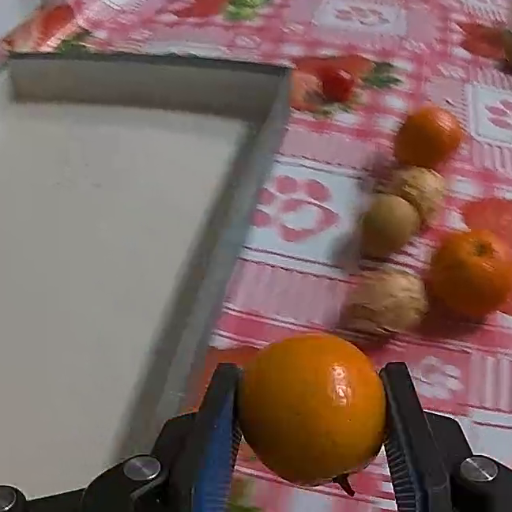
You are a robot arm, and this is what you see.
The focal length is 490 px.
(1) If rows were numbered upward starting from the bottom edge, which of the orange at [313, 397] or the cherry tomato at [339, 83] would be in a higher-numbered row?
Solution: The cherry tomato
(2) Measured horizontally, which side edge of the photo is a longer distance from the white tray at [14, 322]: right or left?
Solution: Right
